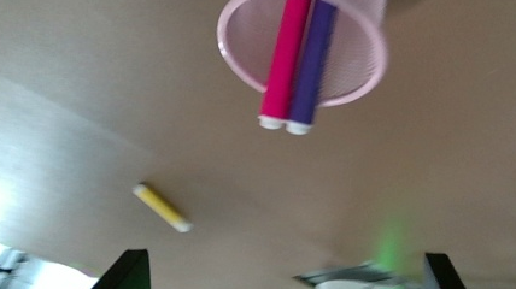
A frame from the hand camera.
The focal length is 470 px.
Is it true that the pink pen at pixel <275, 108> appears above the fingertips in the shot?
Yes.
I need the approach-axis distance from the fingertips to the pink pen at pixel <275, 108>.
Still 4 in.
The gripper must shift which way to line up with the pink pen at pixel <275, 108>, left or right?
That's left.
